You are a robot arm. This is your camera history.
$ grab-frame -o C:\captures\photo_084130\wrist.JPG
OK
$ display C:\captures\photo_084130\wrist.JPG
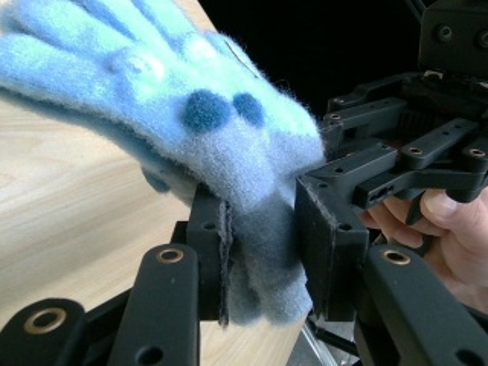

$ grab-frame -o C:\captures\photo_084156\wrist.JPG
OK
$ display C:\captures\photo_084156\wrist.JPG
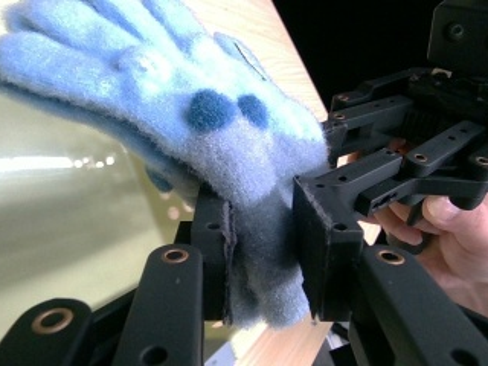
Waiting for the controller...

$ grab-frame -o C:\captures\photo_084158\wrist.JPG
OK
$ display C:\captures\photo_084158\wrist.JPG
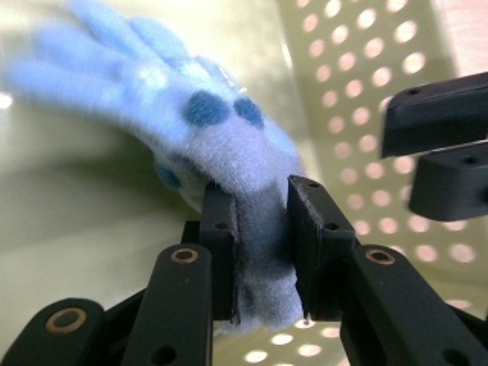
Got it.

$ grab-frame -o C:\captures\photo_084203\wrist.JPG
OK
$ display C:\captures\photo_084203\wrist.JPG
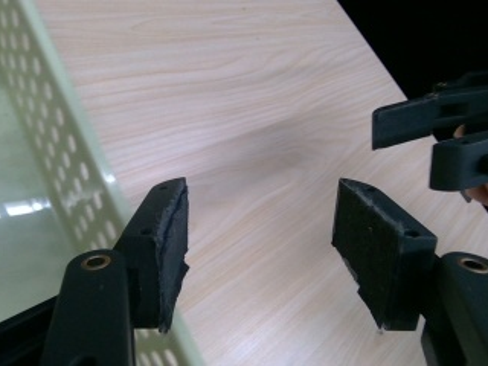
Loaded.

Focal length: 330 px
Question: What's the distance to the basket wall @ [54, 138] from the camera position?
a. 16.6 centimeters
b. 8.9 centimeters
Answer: a. 16.6 centimeters

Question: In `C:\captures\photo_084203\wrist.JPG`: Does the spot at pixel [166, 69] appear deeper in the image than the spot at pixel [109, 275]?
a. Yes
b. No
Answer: a. Yes

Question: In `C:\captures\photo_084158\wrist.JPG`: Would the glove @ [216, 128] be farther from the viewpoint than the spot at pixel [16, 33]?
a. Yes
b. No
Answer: b. No

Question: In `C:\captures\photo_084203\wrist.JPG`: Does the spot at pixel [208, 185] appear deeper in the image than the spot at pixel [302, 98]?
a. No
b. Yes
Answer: a. No

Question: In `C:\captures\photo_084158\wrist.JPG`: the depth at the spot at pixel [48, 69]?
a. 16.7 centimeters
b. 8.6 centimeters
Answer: b. 8.6 centimeters

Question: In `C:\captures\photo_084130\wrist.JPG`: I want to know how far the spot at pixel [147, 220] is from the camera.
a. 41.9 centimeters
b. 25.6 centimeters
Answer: b. 25.6 centimeters

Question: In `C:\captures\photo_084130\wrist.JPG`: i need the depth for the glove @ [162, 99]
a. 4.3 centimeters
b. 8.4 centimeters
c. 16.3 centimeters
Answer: b. 8.4 centimeters

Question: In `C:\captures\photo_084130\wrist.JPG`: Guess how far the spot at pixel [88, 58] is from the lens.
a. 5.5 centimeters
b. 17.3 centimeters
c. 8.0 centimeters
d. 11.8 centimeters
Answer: c. 8.0 centimeters

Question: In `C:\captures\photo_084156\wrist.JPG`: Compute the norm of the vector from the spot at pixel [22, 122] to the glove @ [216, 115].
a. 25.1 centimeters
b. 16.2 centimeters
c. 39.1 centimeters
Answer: b. 16.2 centimeters

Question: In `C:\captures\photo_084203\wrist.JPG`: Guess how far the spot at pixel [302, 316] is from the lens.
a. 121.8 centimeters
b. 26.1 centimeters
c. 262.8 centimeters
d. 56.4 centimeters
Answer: b. 26.1 centimeters

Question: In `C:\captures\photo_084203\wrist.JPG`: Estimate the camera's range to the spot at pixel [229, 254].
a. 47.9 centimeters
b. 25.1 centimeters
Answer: b. 25.1 centimeters

